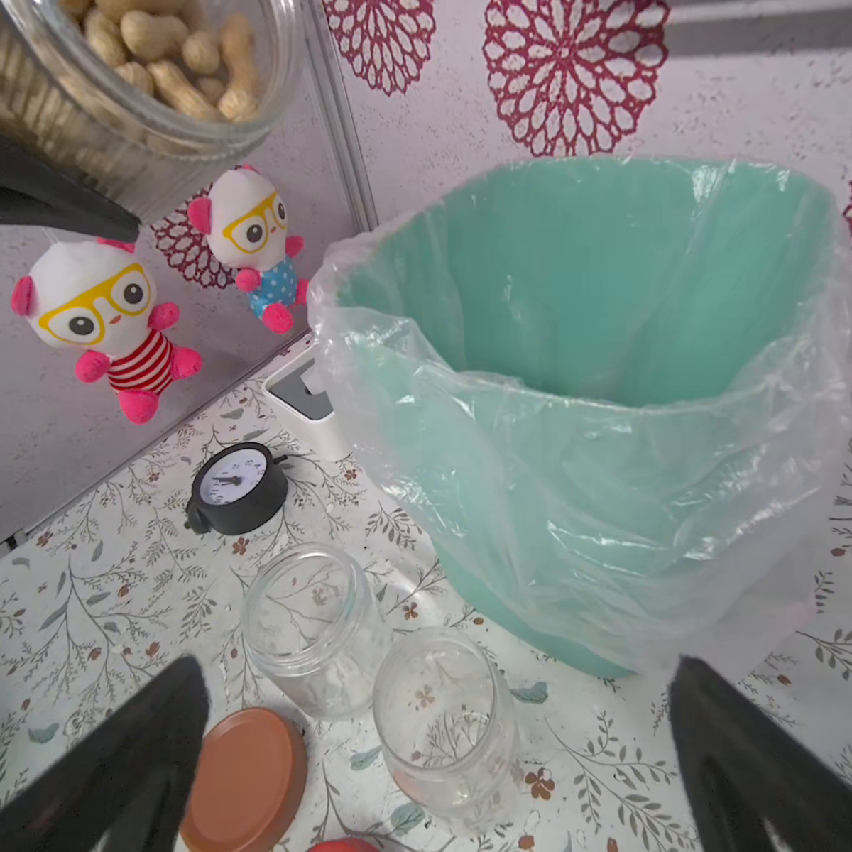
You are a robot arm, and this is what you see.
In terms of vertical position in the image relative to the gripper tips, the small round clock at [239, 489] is further up.
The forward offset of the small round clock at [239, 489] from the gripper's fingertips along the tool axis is 13.4 in.
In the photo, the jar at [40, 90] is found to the left of the gripper.
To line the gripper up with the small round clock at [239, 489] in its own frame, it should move 8.2 in to the left and 7.5 in down.
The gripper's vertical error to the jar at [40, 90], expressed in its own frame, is 4.1 in up.
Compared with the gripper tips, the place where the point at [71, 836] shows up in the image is lower.
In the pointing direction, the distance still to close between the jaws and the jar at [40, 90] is 3.9 in.
